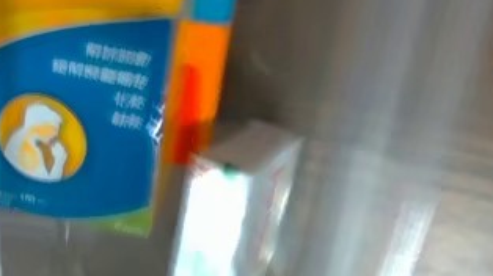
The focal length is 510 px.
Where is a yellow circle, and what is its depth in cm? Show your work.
Location: (24, 105)
Opposite edges: (3, 109), (80, 166)
Apparent size = √((80 − 3)² + (166 − 109)²) = 96 px
Physical size ≈ 2.8 cm
Depth = focal length × physical size / apparent size = 510 × 2.8 / 96 = 14.9 cm
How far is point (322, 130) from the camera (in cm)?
23.1
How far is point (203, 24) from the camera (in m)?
0.172
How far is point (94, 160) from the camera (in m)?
0.153
